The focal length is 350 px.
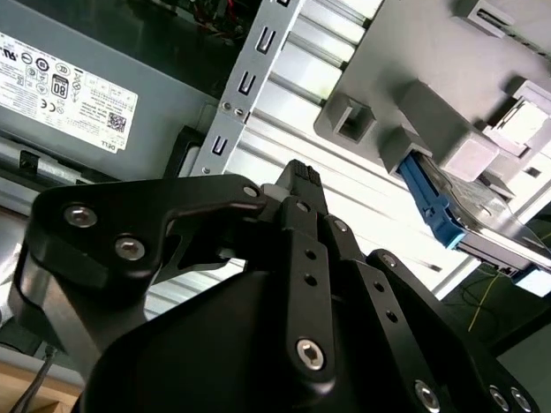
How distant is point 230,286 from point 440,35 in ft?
1.05

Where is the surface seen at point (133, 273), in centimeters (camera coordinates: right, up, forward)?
(-2.8, -1.3, 6.8)

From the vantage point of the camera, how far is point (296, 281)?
0.268ft

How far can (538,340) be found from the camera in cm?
163.6

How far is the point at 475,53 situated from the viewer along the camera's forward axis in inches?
12.20

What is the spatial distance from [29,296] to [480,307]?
192.3cm

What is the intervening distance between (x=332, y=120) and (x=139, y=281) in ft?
0.97

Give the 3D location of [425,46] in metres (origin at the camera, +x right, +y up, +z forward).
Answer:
(0.135, 0.144, 0.310)

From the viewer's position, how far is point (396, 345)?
75 millimetres

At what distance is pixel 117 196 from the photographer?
84mm

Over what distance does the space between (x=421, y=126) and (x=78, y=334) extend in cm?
27.4

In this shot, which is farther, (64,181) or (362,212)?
(362,212)

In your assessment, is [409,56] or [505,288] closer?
[409,56]

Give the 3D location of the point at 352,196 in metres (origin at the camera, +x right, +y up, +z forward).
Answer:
(0.090, 0.012, 0.405)

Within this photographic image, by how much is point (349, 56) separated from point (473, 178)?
16.8cm

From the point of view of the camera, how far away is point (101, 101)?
0.20 metres

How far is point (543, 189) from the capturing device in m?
0.39

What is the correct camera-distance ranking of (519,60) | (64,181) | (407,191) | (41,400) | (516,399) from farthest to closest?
(41,400) → (407,191) → (519,60) → (64,181) → (516,399)

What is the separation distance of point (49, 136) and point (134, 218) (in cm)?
17.5

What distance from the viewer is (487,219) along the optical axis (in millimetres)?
258

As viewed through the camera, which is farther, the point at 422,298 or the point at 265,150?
the point at 265,150

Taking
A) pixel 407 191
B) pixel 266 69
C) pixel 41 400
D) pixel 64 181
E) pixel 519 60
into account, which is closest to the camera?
pixel 266 69

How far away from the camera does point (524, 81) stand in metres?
0.31
